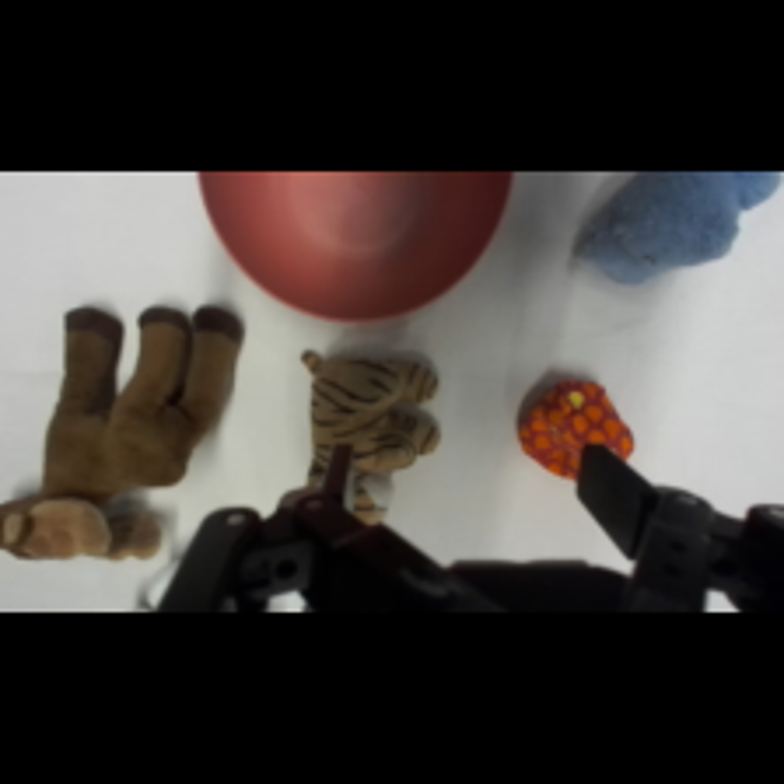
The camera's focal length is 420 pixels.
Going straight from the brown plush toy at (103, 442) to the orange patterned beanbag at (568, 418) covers 30.9 cm.
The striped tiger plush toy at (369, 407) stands 7.7 cm high.
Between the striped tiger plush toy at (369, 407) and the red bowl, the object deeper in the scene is the red bowl.
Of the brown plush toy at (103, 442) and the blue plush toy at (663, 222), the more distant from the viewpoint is the brown plush toy.
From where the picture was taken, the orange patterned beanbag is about 28.7 cm away.
